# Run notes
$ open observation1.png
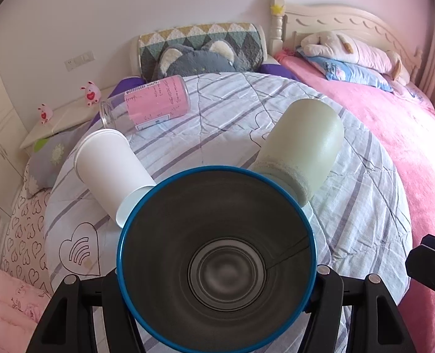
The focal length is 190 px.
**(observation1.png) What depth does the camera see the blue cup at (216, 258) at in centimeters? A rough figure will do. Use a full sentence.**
The camera sees the blue cup at (216, 258) at a depth of 11 centimeters.

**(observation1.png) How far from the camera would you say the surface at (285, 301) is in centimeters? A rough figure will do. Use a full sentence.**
The image puts the surface at (285, 301) at a depth of 7 centimeters.

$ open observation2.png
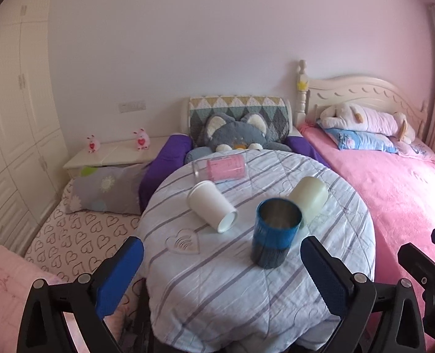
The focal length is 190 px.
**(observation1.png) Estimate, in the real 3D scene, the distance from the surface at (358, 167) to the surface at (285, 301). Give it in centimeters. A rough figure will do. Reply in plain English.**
Straight-line distance, the surface at (358, 167) to the surface at (285, 301): 22 centimeters.

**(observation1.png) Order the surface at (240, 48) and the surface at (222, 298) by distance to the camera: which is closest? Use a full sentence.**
Of the surface at (240, 48) and the surface at (222, 298), the shallower in depth is the surface at (222, 298).

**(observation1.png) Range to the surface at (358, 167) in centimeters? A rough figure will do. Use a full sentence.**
The z-distance from the camera to the surface at (358, 167) is 21 centimeters.

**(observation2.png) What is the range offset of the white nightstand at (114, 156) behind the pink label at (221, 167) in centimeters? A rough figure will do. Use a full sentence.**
The depth of the white nightstand at (114, 156) exceeds that of the pink label at (221, 167) by 83 centimeters.

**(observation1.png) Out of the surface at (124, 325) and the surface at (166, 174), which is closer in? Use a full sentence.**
Comparing the surface at (124, 325) with the surface at (166, 174), the nearer to the camera is the surface at (124, 325).

